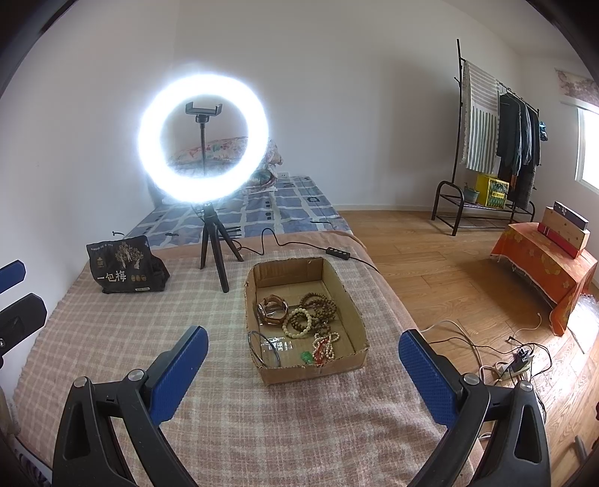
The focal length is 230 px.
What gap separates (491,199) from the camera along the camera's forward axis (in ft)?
4.907

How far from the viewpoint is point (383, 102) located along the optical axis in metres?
1.439

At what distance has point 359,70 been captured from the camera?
4.199 ft

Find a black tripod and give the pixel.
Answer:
(204, 139)

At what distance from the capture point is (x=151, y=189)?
44.01 inches

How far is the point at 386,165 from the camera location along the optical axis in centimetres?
174.7

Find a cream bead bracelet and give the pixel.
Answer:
(298, 324)

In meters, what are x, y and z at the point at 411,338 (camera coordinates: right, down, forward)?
(0.049, 0.034, 0.089)

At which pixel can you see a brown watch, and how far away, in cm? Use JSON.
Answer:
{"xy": [272, 309], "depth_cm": 45.5}

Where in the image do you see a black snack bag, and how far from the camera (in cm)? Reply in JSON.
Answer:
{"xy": [122, 270], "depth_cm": 47.3}

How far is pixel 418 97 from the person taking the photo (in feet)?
4.609

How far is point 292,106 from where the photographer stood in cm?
142.2

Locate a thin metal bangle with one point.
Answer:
(264, 348)

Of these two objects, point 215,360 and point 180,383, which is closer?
point 180,383

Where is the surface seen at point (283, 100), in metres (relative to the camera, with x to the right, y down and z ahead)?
(-0.125, -1.164, 1.389)

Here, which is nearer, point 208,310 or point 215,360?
point 215,360

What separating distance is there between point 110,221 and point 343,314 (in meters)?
1.015

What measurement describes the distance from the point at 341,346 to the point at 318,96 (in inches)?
67.09

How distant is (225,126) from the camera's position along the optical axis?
139.3 centimetres

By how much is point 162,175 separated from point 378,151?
174.4cm

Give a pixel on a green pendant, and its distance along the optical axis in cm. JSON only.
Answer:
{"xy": [307, 356], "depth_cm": 35.5}

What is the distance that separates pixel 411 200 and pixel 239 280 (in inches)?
75.72

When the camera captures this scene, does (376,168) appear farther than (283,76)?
Yes
